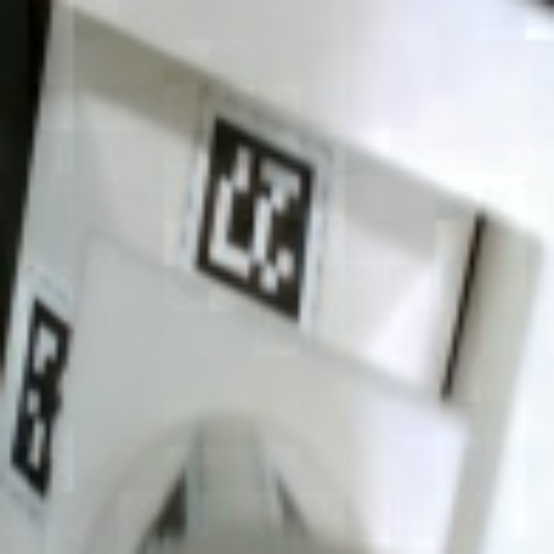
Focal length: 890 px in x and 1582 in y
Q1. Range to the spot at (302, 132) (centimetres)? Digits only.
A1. 17.0

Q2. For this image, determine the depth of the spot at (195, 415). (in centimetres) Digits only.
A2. 12.3

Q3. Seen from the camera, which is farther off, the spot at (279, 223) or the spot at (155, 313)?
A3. spot at (279, 223)

